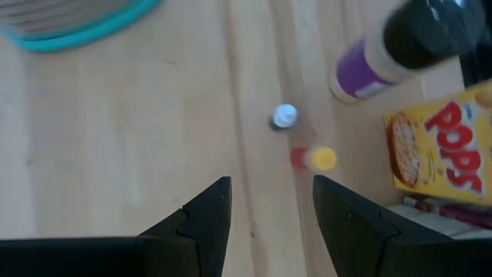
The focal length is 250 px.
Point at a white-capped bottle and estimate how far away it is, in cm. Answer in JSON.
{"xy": [284, 118], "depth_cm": 19.4}
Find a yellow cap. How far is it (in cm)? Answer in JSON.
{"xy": [314, 158], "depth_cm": 17.0}
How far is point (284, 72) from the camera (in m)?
0.237
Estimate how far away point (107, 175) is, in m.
0.222
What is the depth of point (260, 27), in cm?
23.9
